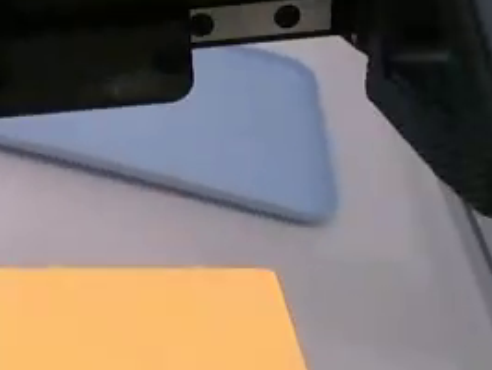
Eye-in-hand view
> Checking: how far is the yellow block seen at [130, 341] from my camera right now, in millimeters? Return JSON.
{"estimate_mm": 71}
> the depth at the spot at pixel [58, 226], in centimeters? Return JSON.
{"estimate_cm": 47}
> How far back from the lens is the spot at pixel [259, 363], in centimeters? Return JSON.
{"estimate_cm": 7}
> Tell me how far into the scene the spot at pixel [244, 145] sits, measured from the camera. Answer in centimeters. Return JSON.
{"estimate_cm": 63}
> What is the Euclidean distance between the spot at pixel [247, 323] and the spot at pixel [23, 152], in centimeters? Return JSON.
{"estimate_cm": 48}
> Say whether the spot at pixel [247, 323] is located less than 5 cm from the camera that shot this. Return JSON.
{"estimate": false}
